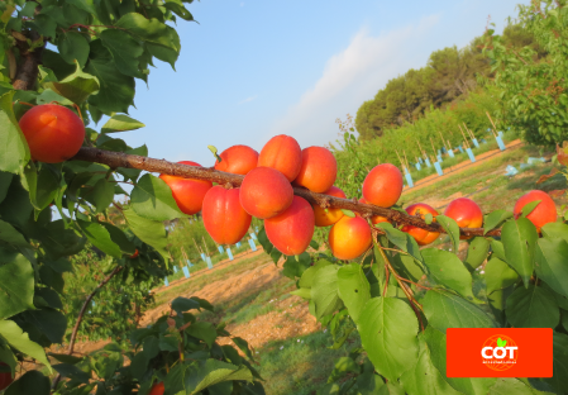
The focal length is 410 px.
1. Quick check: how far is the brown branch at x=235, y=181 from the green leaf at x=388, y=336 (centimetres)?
18.4 cm
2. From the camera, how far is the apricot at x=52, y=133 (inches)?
11.9 in
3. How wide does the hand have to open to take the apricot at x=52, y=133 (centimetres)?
4.9 cm
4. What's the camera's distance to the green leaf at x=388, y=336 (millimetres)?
347 mm
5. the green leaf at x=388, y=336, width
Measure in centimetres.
4.9 cm
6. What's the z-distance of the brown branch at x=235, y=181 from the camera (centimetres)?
34.5 cm
